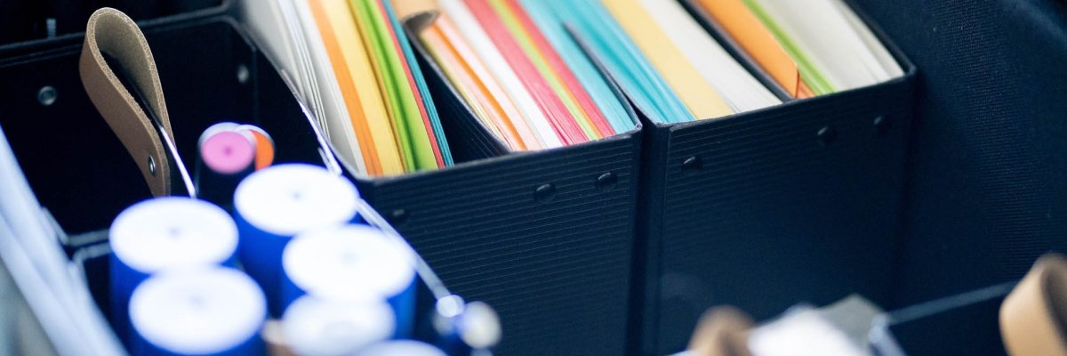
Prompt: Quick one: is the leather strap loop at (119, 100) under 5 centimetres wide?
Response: yes

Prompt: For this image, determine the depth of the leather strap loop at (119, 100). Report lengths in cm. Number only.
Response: 71.6

